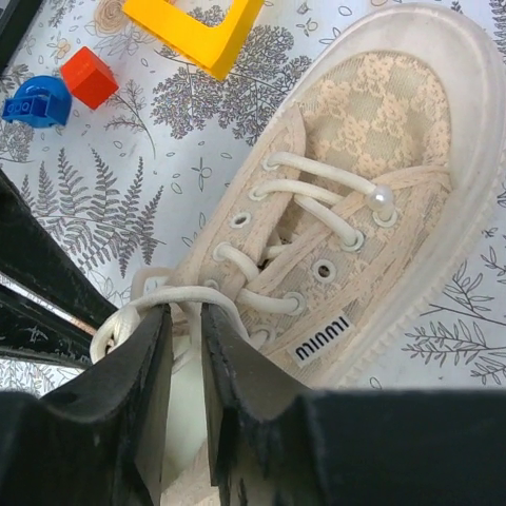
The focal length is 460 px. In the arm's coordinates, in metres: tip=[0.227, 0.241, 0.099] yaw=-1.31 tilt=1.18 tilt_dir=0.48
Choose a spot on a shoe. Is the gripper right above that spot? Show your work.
Shoe: pixel (336, 237)
Going straight down, the gripper lands at: (185, 314)
Offset right in the image ≈ 0.044 m
Offset up in the image ≈ 0.029 m
Image right, in the arm's axes = (cos(yaw), sin(yaw)) = (cos(-1.31), sin(-1.31)) = (0.258, -0.966)
Image up, in the arm's axes = (-sin(yaw), cos(yaw)) = (0.966, 0.258)
Move = offset right × image right + offset up × image up = 0.044 × (0.258, -0.966) + 0.029 × (0.966, 0.258) = (0.039, -0.035) m
New position = tip + move = (0.227, 0.241) + (0.039, -0.035) = (0.266, 0.206) m
Distance to move = √(0.039² + (-0.035)²) = 0.052 m
Lined up (within 0.02 m)? 0.052 ≥ 0.02, so no
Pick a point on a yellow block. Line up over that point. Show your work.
Yellow block: pixel (210, 44)
Going straight down, the gripper lands at: (185, 314)
Offset right in the image ≈ -0.025 m, ignoring height (the point only appears right of the landing spot because of the viewpoint)
Offset up in the image ≈ 0.168 m
Image right, in the arm's axes = (cos(yaw), sin(yaw)) = (cos(-1.31), sin(-1.31)) = (0.258, -0.966)
Image up, in the arm's axes = (-sin(yaw), cos(yaw)) = (0.966, 0.258)
Move = offset right × image right + offset up × image up = -0.025 × (0.258, -0.966) + 0.168 × (0.966, 0.258) = (0.156, 0.067) m
New position = tip + move = (0.227, 0.241) + (0.156, 0.067) = (0.383, 0.308) m
Distance to move = √(0.156² + 0.067²) = 0.170 m
Lined up before the move (within 0.02 m)? 0.170 ≥ 0.02, so no
